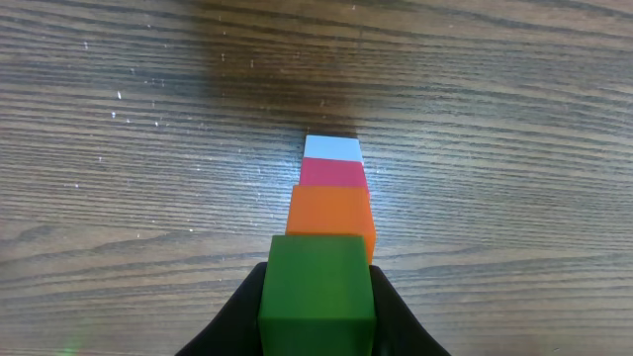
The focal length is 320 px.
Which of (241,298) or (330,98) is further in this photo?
(330,98)

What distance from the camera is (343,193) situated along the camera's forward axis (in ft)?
0.35

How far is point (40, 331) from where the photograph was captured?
0.23 meters

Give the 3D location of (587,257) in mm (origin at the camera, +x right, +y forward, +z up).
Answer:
(165, 195, -46)

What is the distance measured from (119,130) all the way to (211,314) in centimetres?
13.7

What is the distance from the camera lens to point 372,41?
13.8 cm

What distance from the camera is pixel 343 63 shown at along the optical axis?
14.3cm

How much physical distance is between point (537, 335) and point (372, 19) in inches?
9.57

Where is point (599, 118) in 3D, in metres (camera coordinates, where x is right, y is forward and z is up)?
(0.135, 0.153, 0.030)

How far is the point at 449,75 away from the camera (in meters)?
0.14

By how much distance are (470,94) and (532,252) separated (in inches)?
4.37

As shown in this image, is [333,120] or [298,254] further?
[333,120]

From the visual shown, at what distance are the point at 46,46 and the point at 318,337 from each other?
16.6cm

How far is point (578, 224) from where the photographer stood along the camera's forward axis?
0.601 feet

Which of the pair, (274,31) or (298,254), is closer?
(298,254)

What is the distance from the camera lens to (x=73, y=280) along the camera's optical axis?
20.9 cm

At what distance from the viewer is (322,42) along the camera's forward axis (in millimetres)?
139
